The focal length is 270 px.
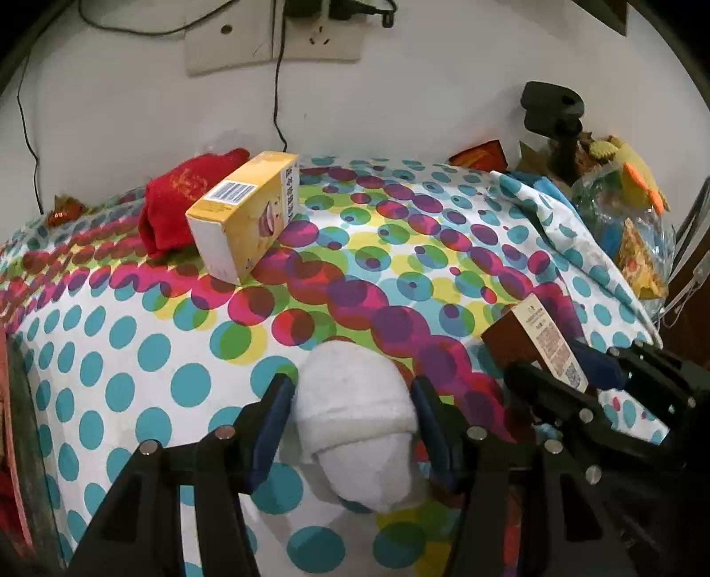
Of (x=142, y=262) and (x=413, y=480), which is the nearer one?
(x=413, y=480)

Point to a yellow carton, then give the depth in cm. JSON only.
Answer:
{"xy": [249, 213], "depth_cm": 13.7}

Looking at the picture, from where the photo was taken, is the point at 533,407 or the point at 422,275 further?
the point at 422,275

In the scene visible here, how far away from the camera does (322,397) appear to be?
0.10 metres

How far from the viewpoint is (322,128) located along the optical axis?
242mm

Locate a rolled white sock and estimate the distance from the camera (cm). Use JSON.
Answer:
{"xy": [355, 408], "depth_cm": 9.4}

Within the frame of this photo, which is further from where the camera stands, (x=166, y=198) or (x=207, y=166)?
(x=207, y=166)

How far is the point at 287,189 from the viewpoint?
0.17 meters

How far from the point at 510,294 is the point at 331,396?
151 millimetres

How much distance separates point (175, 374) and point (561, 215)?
0.34 metres

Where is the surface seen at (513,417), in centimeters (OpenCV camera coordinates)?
(9.0, 6.1, 12.2)

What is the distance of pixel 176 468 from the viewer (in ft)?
0.20

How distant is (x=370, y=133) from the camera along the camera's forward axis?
0.26m

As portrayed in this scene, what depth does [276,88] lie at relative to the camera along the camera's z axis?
0.636ft

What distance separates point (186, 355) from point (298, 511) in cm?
9.8

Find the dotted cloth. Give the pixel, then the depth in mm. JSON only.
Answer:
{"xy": [399, 248], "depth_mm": 190}

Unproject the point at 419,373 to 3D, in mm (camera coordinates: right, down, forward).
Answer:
(36, 35, 135)

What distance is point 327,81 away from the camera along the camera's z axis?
0.20 m

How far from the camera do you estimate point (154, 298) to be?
145mm

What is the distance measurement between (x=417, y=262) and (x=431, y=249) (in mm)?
21

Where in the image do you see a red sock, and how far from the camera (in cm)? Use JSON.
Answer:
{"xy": [173, 204], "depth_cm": 14.2}
